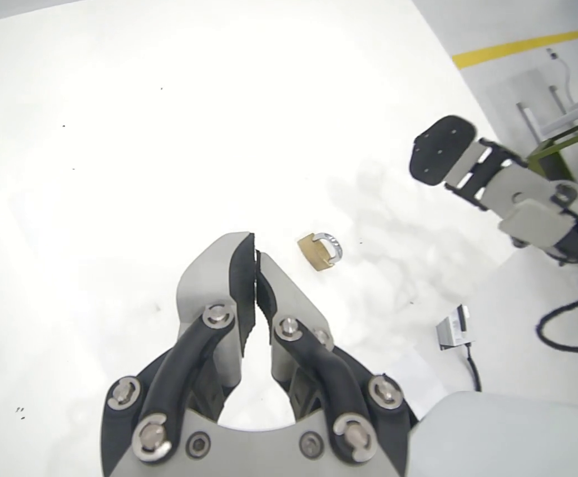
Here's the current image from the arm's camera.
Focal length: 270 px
What's the camera's distance to the point at column 36, row 72?
(a) 26.4cm
(b) 14.8cm
a
More than 170cm between the camera and the point at column 475, row 312?
(a) Yes
(b) No
b
Which lies at the greater depth: the point at column 520, row 264 or the small brass padlock seen at column 320, row 249?
(a) the point at column 520, row 264
(b) the small brass padlock seen at column 320, row 249
a
Estimate depth: the point at column 441, row 332.
(a) 1116.8cm
(b) 525.0cm
(c) 246.8cm
(d) 116.0cm
d
Measured from the camera, is the point at column 197, row 128 farther than the point at column 501, row 466?
(a) No
(b) Yes
b
